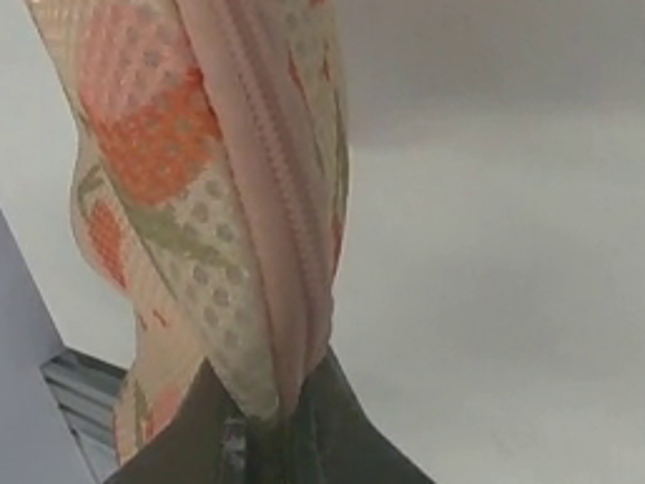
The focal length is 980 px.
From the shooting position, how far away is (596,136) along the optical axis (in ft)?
1.10

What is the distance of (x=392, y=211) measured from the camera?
430 millimetres

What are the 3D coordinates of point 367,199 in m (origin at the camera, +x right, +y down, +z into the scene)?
(0.020, -0.019, 0.439)

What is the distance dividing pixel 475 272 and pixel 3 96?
1.313 ft

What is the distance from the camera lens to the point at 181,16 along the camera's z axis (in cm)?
10.5

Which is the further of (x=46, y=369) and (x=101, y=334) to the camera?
(x=46, y=369)

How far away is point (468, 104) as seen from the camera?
36.8 cm

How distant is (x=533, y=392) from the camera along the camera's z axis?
42.4 cm

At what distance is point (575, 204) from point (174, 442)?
281 mm

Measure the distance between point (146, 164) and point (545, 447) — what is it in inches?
14.03

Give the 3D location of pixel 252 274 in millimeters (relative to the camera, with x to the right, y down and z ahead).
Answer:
(-8, 4, 107)

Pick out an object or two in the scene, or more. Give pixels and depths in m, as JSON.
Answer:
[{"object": "pink zip edging", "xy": [212, 51], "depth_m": 0.104}]

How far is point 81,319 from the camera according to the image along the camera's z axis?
769mm

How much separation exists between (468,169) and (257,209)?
287 mm

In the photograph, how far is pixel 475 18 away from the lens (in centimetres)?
34.5

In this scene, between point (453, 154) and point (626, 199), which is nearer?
point (626, 199)

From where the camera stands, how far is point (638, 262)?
348 mm

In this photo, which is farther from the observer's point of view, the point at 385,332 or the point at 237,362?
the point at 385,332
